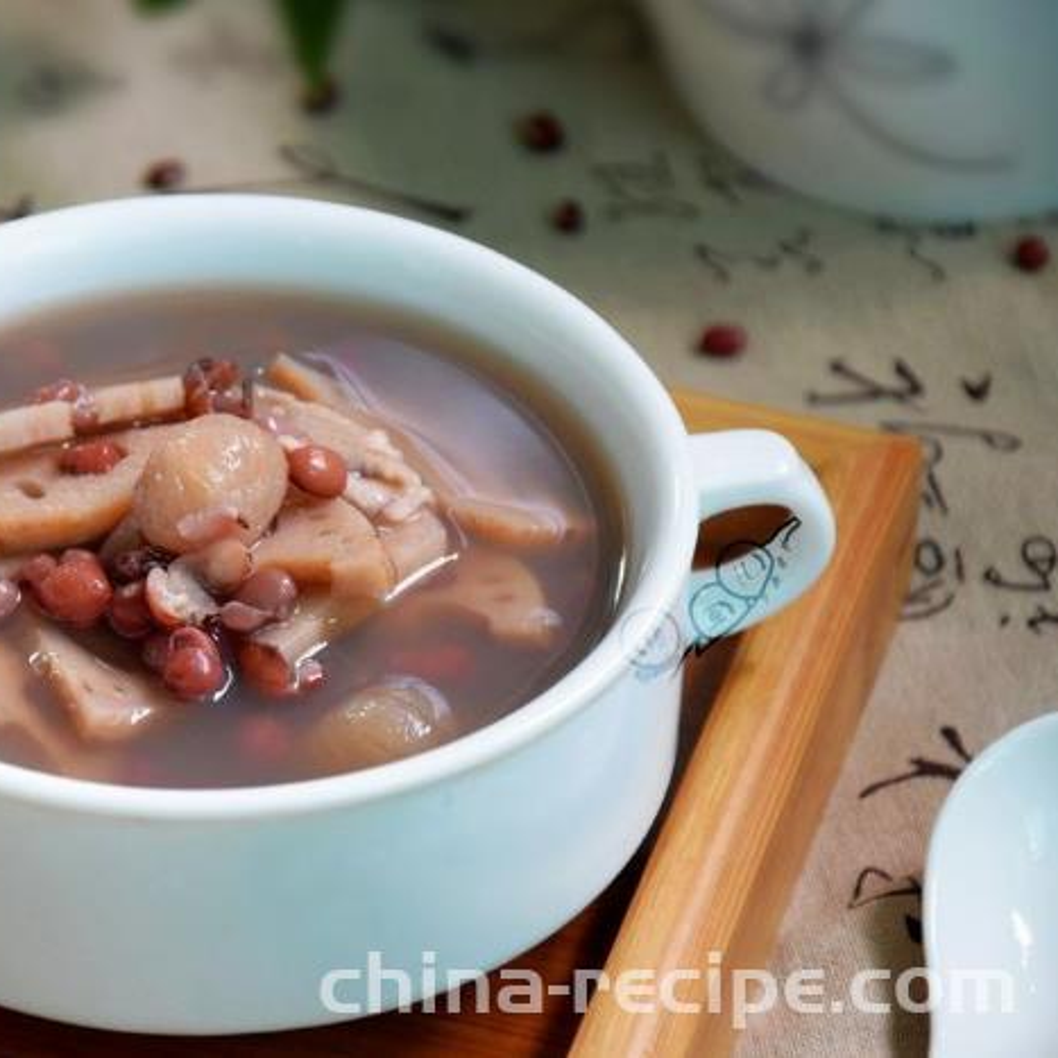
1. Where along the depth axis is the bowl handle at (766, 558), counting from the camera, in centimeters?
52.0
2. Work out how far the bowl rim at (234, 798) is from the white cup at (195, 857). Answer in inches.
0.4
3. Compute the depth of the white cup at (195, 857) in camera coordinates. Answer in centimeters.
44.9
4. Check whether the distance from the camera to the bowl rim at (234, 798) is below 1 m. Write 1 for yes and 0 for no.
1
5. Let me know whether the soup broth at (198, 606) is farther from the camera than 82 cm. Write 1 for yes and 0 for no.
0
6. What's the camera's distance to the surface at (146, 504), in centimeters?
49.7
